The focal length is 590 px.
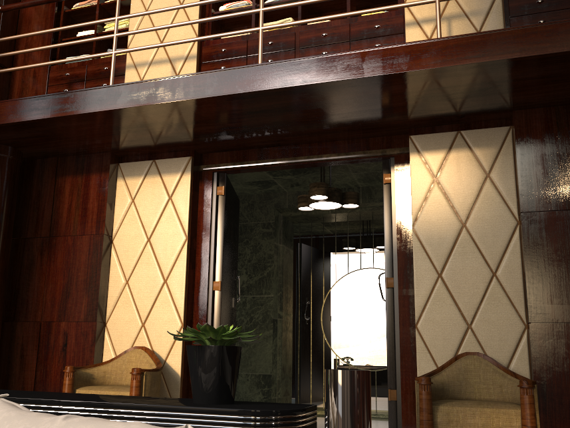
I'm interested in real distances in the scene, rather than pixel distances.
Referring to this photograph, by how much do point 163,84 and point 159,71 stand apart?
3.33 feet

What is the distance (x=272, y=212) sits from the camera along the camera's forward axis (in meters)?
5.60

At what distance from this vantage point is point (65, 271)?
4124 mm

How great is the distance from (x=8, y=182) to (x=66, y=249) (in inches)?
24.5

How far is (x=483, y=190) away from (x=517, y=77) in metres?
0.71

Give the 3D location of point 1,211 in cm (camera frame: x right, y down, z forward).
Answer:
(-198, -2, 406)

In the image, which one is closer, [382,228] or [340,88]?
[340,88]

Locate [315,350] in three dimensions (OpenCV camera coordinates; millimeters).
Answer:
(285, 1275, 5507)

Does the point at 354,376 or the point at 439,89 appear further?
the point at 439,89

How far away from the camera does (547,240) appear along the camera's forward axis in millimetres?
3259

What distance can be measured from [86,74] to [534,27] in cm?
331

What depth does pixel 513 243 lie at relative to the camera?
3.39 m

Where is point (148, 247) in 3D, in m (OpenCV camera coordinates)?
(-0.95, 0.24, 4.08)

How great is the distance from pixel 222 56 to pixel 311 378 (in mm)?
2991

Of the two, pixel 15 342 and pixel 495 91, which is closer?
pixel 495 91

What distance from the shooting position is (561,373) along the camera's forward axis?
122 inches

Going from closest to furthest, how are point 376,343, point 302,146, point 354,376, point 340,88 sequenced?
1. point 354,376
2. point 340,88
3. point 302,146
4. point 376,343

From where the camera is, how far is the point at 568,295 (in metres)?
3.17

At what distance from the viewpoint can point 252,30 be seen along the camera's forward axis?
3406 mm

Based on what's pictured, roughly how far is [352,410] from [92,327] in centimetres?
316

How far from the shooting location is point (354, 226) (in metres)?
5.67

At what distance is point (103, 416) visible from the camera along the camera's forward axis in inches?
57.6

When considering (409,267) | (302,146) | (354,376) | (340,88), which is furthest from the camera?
(302,146)
